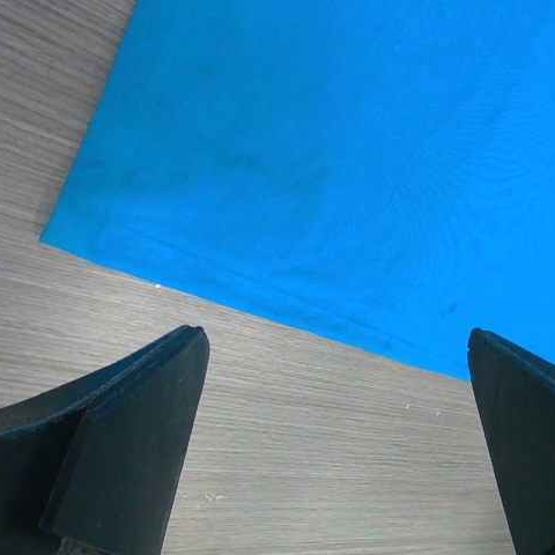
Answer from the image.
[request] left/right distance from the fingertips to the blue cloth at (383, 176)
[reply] Right 2.5cm
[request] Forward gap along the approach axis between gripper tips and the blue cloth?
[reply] Approx. 12.9cm
